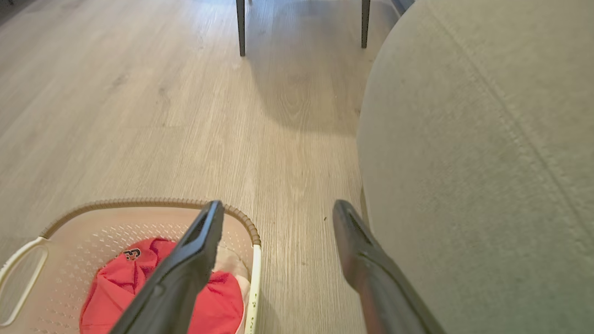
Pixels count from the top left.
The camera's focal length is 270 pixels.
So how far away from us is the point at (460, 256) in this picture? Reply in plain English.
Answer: It's about 7.6 inches away.
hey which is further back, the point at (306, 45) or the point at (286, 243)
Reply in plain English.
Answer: The point at (306, 45) is the farther one.
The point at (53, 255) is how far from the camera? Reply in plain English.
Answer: It's roughly 12.5 inches from the lens.
